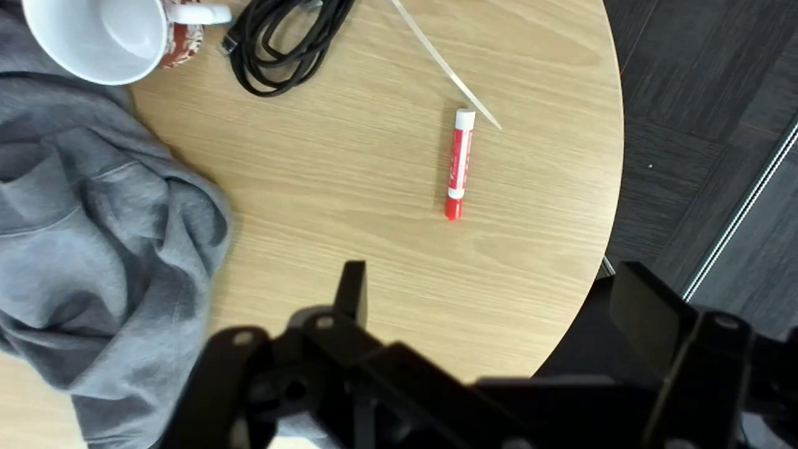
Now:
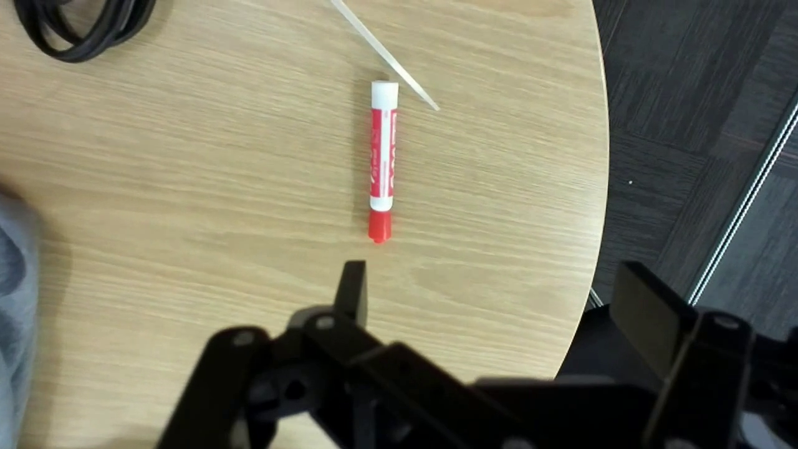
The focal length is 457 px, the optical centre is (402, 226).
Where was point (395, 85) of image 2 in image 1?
[473, 113]
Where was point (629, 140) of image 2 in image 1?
[651, 126]
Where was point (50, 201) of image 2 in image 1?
[234, 185]
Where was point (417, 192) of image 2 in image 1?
[481, 185]
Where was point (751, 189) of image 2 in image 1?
[764, 174]
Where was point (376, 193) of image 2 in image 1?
[454, 186]
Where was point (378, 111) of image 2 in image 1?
[460, 131]
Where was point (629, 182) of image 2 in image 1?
[650, 165]
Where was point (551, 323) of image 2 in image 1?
[571, 282]
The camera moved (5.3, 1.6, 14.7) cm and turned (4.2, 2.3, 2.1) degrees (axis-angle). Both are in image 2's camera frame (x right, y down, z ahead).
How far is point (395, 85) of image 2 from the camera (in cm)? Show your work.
Same point in image 1: (473, 113)
Lens distortion: small
With the camera's turn undone = (473, 113) rotated by (-4.2, -2.3, -2.1) degrees = (450, 146)
Disparity in y = 146 - 85 = 61 px
Pixels from centre = 146 - 226 = -80 px
Depth = (focal length · move down - pixels from centre · move ahead) / disparity = (457 · 1.6 - (-80) · 14.7) / 61 = (731.2 - (-1176)) / 61 = 1907.2 / 61 = 31.3 cm
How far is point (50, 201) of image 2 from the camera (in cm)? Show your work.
Same point in image 1: (234, 185)
Lens distortion: small
With the camera's turn undone = (234, 185) rotated by (-4.2, -2.3, -2.1) degrees = (213, 225)
Disparity in x = 213 - 50 = 163 px
Pixels from centre = 213 - 402 = -189 px
Depth = (focal length · move right - pixels from centre · move ahead) / disparity = (457 · 5.3 - (-189) · 14.7) / 163 = (2422.1 - (-2778.3)) / 163 = 5200.4 / 163 = 31.9 cm
